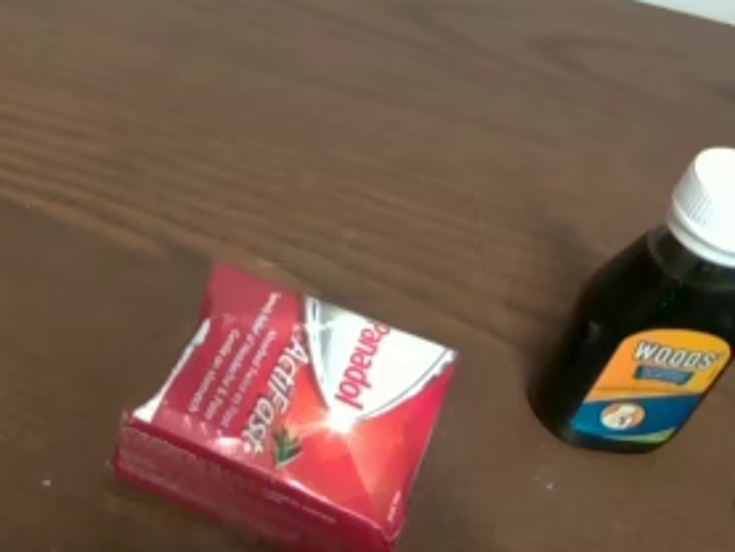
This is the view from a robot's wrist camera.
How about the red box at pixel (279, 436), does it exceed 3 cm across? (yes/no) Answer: Yes
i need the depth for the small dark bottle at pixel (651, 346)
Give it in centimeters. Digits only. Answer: 26
